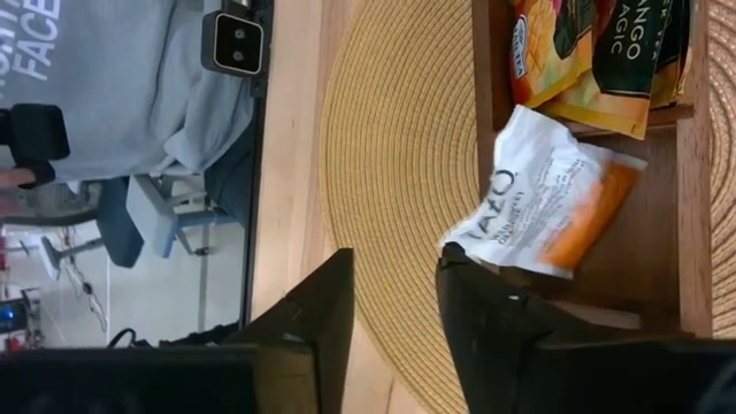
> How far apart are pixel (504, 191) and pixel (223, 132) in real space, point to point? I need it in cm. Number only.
59.4
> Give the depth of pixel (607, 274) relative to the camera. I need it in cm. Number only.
17.8
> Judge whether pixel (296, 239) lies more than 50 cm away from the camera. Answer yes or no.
no
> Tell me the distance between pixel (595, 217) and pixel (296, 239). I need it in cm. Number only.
23.8
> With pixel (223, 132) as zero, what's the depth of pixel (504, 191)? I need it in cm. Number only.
-49.7
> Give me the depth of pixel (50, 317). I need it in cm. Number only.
348.4
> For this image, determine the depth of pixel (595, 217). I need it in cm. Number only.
16.2
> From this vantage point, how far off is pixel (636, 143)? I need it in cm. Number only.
16.5
